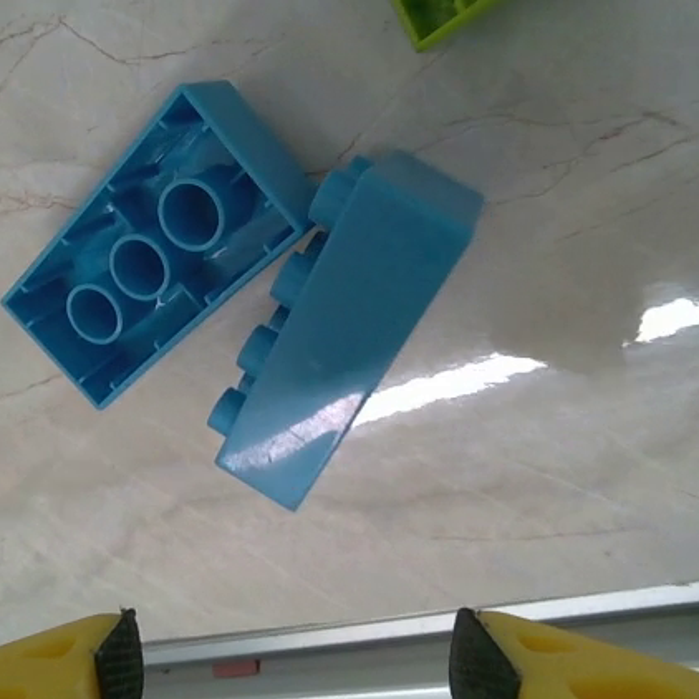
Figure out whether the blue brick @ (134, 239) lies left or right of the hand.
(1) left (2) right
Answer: 1
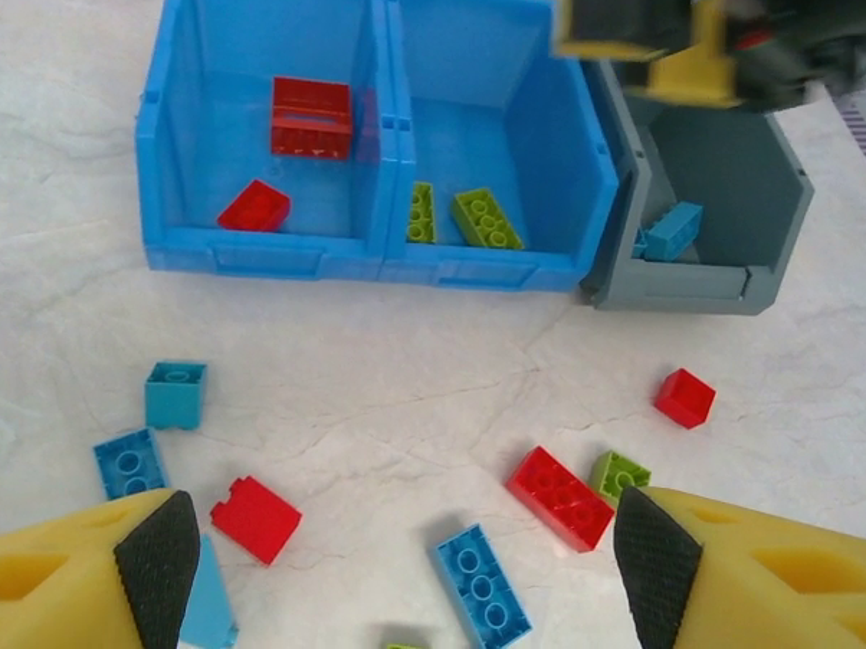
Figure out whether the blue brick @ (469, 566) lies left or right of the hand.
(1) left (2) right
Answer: 2
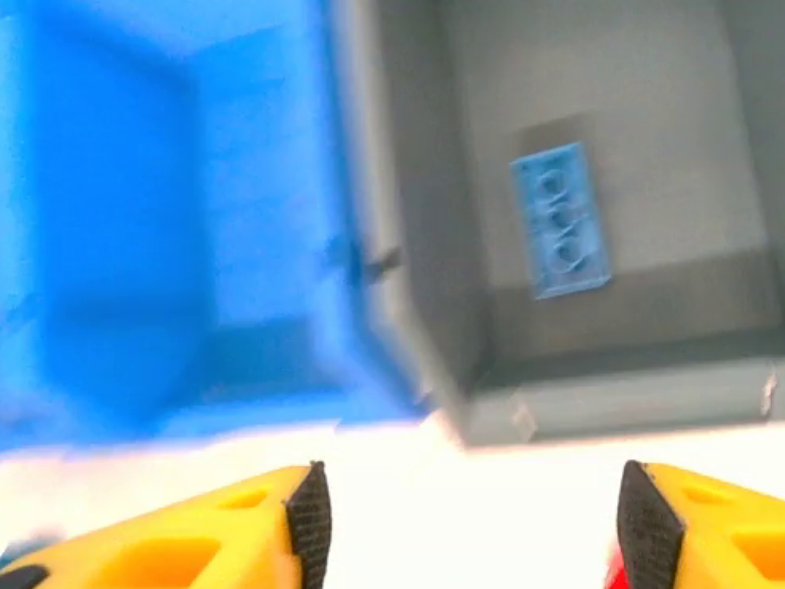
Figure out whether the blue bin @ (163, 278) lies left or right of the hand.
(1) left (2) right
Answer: 1
